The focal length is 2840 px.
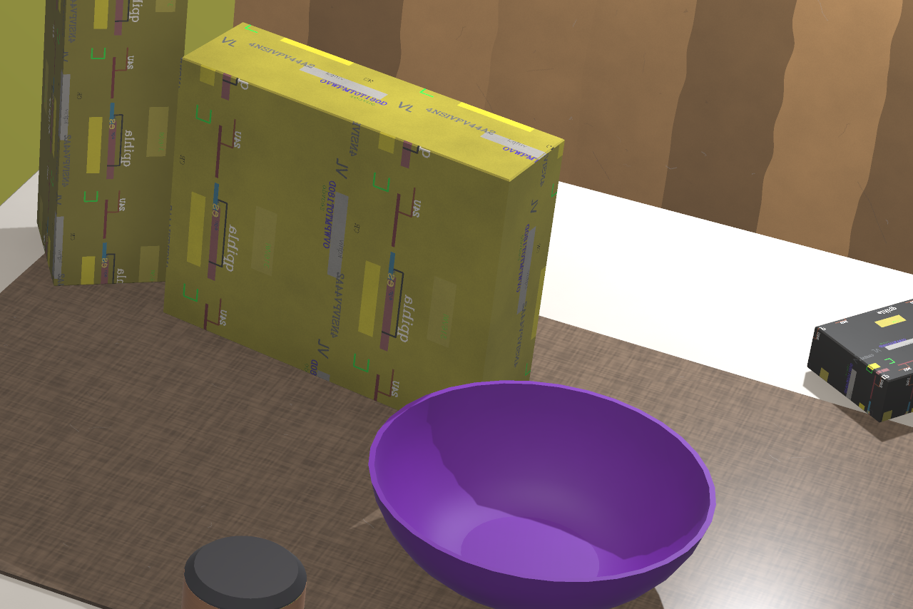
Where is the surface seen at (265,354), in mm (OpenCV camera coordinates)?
(-109, 29, 1617)

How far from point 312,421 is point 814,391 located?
0.301 m

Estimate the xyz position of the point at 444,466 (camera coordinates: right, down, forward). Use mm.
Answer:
(-6, 85, 1504)

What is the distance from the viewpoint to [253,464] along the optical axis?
1.524 m

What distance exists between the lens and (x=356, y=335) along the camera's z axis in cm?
157.7

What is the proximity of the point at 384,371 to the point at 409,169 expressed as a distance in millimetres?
128

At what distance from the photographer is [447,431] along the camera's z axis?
1508 mm

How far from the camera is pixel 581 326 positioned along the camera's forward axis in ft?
5.539

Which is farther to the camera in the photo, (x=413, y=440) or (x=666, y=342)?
(x=666, y=342)

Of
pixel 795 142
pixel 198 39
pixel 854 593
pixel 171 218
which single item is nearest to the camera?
pixel 854 593

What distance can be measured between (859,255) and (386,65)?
36.7 centimetres

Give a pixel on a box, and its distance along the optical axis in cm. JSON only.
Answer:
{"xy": [355, 220], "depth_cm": 154.4}

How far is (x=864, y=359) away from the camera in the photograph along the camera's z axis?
64.21 inches

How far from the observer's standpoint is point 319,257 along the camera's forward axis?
1.568 m

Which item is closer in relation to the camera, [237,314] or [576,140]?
[237,314]

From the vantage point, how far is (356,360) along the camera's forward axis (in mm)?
1584

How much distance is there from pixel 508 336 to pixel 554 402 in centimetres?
5.4

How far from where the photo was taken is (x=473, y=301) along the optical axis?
1.525m
